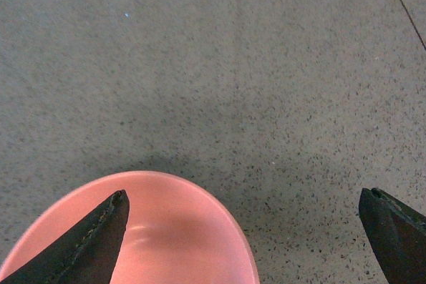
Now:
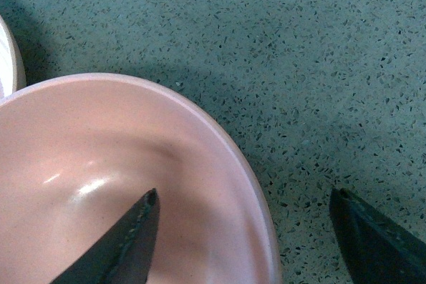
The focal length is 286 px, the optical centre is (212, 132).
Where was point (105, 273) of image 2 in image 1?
on the gripper
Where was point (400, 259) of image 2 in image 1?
on the gripper
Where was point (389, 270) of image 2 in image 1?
on the gripper
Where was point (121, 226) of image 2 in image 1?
on the gripper
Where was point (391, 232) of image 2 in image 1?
on the gripper
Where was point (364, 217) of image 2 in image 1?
on the gripper
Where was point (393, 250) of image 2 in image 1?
on the gripper
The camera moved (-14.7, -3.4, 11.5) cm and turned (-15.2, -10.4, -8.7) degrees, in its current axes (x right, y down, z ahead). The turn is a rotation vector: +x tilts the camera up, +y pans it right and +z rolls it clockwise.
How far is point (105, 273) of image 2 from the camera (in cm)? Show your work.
Same point in image 1: it moves with the camera, so can't triangulate
Estimated depth ≈ 6.3 cm
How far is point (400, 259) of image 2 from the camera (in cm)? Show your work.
Same point in image 1: it moves with the camera, so can't triangulate
Estimated depth ≈ 6.8 cm
